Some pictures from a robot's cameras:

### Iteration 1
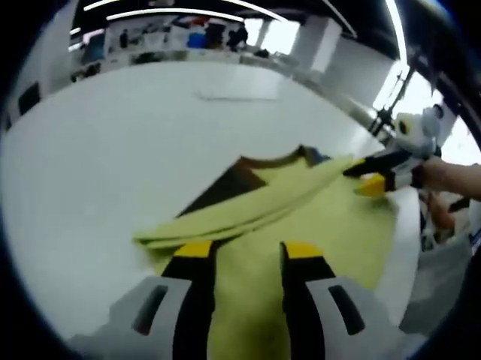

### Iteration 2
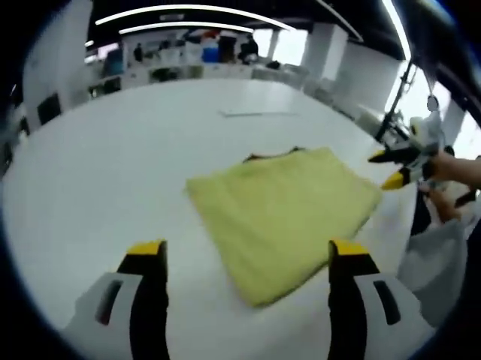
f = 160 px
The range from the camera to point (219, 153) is 31.3 cm.
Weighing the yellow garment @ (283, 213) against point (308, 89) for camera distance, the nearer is the yellow garment @ (283, 213).
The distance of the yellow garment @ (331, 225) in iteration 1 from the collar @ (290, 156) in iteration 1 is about 11.8 cm.
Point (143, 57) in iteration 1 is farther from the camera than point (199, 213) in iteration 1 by 250.6 cm.
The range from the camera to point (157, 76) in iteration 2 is 330.3 cm.
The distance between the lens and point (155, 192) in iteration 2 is 21.9 cm.
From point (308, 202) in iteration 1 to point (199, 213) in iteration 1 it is 12.4 cm.
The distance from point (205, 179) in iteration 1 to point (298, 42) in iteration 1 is 483.2 cm.
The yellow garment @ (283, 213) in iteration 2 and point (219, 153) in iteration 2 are 17.0 cm apart.
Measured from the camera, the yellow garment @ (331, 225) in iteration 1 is 16.6 cm away.
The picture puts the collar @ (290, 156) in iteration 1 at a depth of 23.5 cm.
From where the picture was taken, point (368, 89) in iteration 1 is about 306.2 cm away.
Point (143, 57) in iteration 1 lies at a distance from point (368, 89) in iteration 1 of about 620.4 cm.
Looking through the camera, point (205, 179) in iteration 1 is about 17.3 cm away.
